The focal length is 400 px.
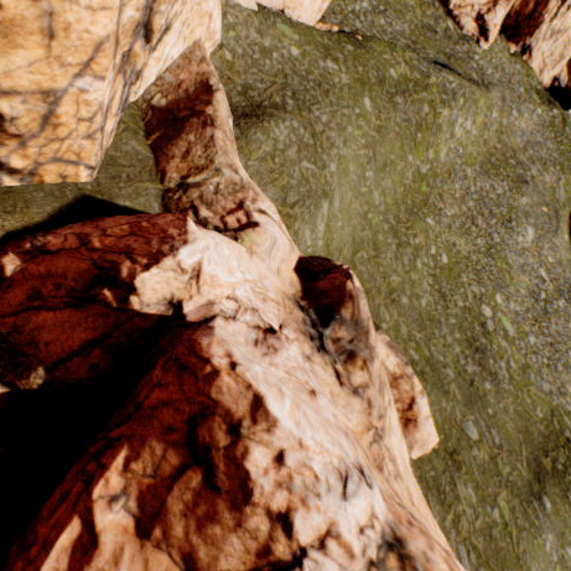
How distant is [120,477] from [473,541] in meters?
19.8

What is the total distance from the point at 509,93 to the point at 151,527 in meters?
71.4

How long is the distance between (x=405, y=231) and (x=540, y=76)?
5687 cm

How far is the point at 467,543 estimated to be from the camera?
68.4 feet

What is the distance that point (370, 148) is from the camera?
30.2m

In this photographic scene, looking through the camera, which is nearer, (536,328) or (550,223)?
(536,328)

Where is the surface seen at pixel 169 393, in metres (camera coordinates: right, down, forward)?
(-2.83, 2.58, 9.31)

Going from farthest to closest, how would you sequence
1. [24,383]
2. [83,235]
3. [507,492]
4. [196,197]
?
1. [507,492]
2. [196,197]
3. [83,235]
4. [24,383]

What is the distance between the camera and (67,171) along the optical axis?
14.5 metres

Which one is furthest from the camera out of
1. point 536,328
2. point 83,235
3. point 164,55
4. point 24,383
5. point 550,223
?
point 550,223

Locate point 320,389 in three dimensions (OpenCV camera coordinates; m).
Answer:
(1.17, 3.78, 14.80)

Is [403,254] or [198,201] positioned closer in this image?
[198,201]

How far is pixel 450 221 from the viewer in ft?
128

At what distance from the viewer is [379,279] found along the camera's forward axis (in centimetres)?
2814

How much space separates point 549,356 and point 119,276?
40.7 metres

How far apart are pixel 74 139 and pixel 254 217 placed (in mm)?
7918

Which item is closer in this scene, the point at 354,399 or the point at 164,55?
the point at 354,399

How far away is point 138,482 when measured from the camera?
28.7 feet

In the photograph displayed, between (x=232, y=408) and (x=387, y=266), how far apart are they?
22477 millimetres

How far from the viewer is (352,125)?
28340 mm

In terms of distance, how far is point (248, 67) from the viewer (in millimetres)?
24467

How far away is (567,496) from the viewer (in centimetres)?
2888

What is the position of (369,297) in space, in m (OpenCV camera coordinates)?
(5.26, 0.77, 26.34)
